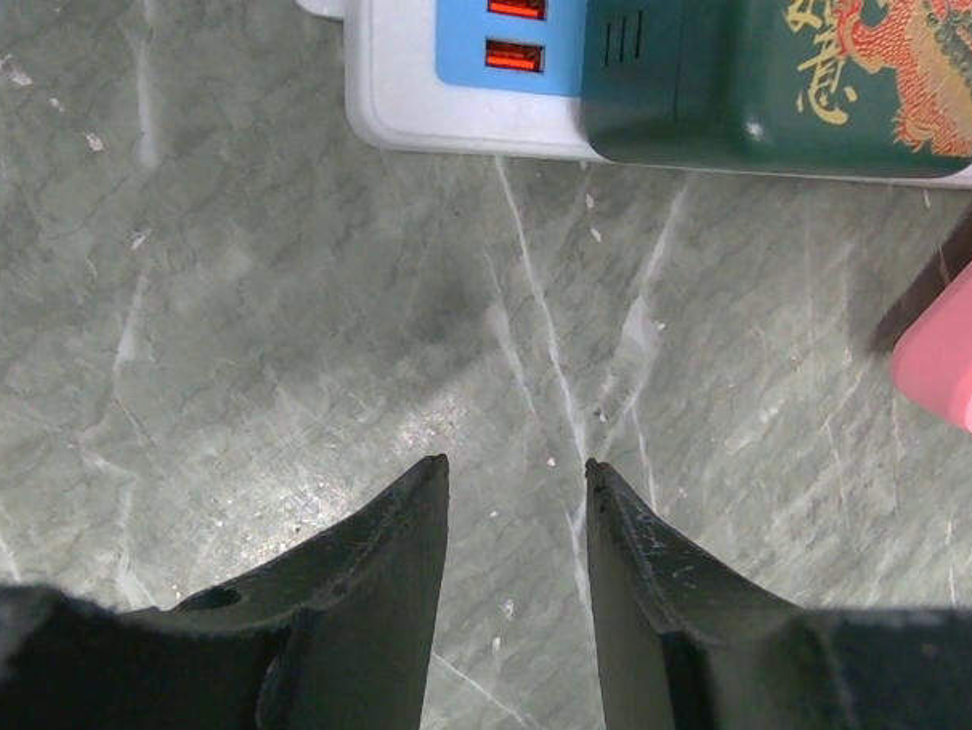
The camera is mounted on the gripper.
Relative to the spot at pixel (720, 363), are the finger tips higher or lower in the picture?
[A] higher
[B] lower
[B] lower

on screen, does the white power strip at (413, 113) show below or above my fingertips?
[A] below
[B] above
[B] above

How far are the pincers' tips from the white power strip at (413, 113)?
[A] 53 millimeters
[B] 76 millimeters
[B] 76 millimeters

